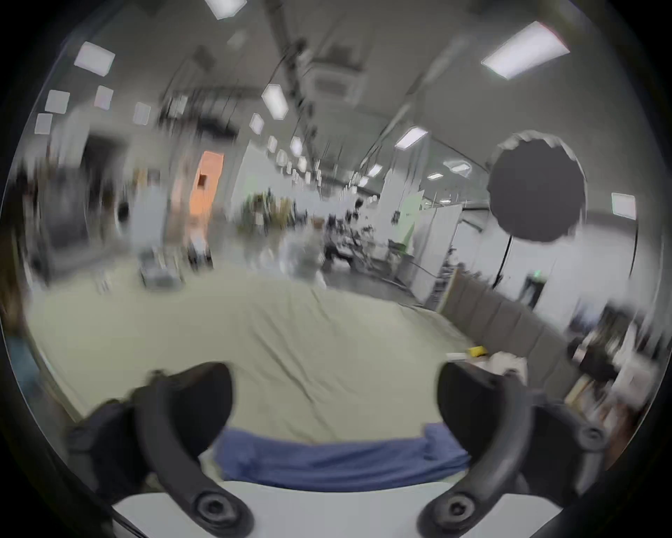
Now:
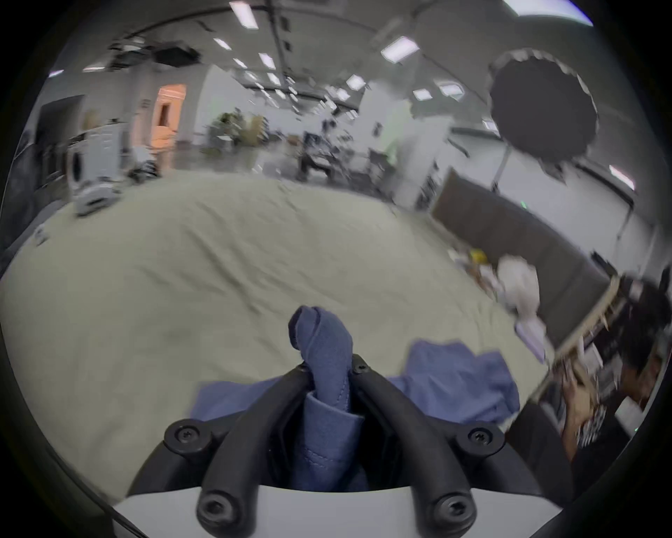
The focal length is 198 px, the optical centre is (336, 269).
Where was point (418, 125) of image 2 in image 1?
[432, 214]
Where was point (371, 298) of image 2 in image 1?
[380, 394]
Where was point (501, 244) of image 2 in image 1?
[496, 339]
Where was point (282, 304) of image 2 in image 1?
[327, 398]
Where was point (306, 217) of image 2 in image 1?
[336, 327]
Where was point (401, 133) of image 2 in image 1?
[417, 223]
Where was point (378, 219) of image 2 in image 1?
[392, 325]
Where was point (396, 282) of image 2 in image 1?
[399, 381]
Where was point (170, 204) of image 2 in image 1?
[232, 303]
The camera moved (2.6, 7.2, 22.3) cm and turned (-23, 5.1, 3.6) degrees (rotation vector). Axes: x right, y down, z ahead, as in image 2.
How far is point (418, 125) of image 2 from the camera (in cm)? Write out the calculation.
Match in image 1: (432, 214)
Lens distortion: too large to triangulate
Estimated depth ≈ 260.8 cm
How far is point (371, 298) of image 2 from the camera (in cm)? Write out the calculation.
Match in image 1: (380, 394)
Lens distortion: too large to triangulate
Estimated depth ≈ 36.5 cm
